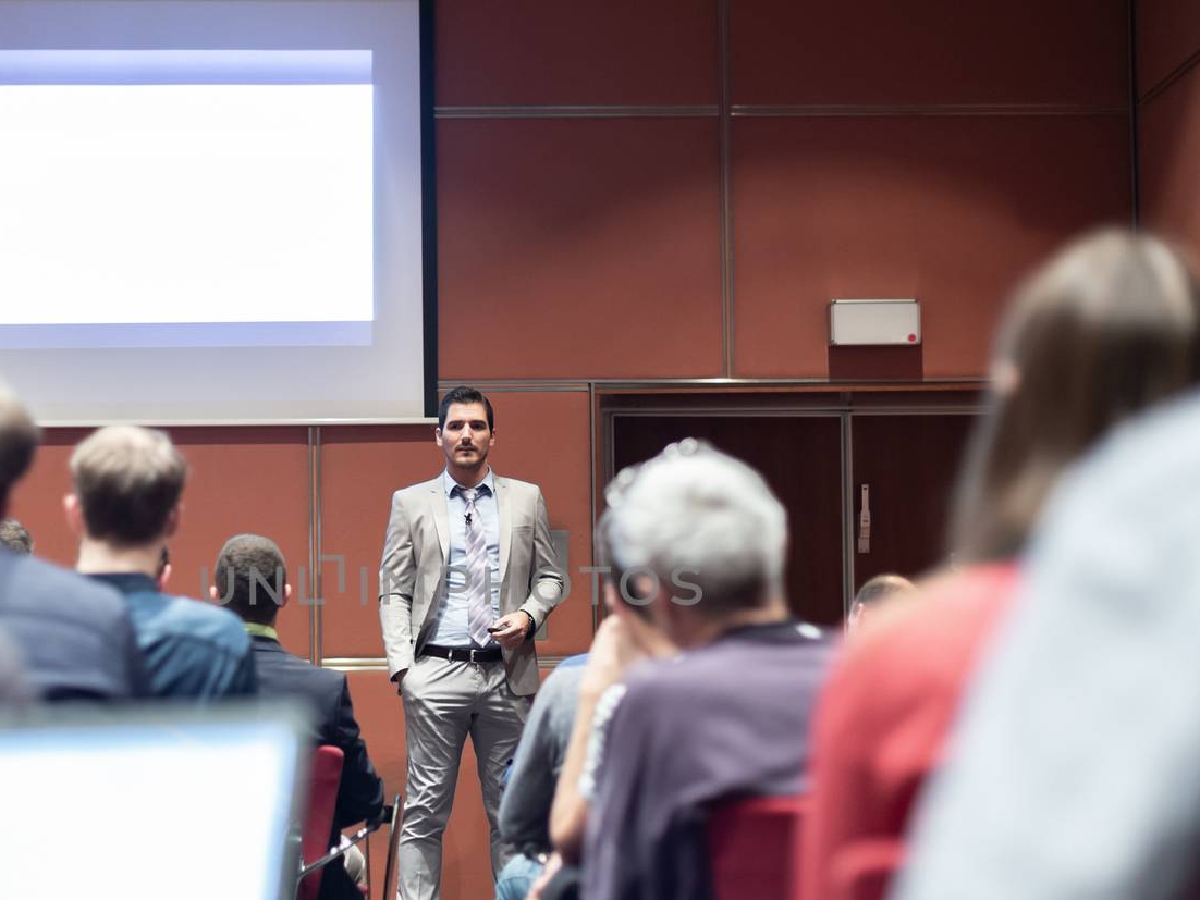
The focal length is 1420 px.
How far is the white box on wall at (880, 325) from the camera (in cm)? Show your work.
Edges: (829, 322), (920, 322)
Actual span ≈ 36.9 cm
Span in pixels = 920 - 829 = 91 px
Distance from the camera = focal length × actual span / span in pixels = 1420 × 36.9 / 91 = 575.8 cm
